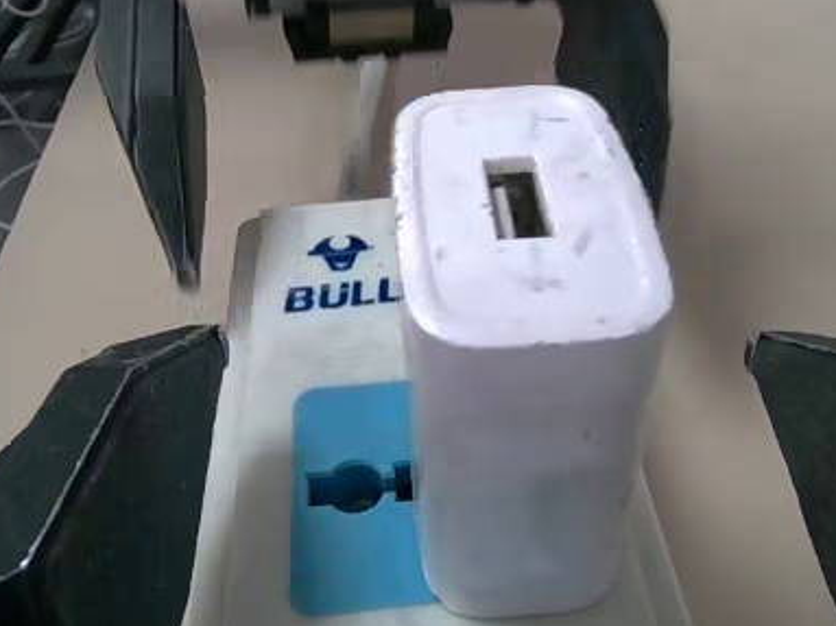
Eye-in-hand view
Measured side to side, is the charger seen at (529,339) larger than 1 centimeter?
Yep.

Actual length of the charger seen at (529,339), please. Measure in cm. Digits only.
5.7

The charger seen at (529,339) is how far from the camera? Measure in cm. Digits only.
7.2

